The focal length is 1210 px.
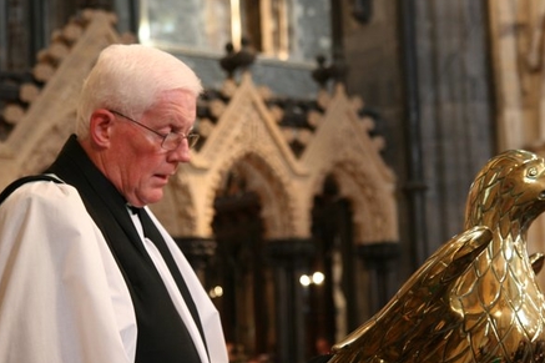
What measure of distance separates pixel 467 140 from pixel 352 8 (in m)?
1.35

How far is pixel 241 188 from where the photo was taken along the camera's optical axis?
420 inches

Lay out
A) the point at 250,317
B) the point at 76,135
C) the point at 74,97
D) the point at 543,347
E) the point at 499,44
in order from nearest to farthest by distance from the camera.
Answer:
the point at 543,347
the point at 76,135
the point at 74,97
the point at 499,44
the point at 250,317

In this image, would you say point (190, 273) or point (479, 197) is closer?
point (479, 197)

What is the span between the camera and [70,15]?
12813 mm

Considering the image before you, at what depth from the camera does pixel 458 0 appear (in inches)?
337

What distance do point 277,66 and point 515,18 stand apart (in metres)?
9.28

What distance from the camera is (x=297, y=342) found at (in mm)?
7919

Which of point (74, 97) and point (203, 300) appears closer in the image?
point (203, 300)

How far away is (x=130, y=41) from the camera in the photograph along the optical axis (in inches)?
286

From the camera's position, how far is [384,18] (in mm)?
8748

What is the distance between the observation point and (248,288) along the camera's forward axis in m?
11.3

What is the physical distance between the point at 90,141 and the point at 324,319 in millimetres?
8064

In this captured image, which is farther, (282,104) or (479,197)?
(282,104)

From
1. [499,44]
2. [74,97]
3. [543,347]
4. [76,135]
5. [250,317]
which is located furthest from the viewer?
[250,317]

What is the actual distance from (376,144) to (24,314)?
6576 mm

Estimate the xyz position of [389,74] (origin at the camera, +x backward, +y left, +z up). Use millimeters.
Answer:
(-8657, -838, 767)

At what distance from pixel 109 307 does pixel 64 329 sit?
0.08 m

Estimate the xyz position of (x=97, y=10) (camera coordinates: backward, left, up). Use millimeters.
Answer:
(-7452, 1079, 1056)

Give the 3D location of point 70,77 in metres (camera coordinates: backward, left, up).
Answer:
(-7.18, 1.20, 0.62)

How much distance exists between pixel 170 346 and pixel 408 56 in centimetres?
660

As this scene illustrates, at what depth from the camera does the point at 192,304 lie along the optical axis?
2.33 metres

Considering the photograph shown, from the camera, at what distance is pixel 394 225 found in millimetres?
8296
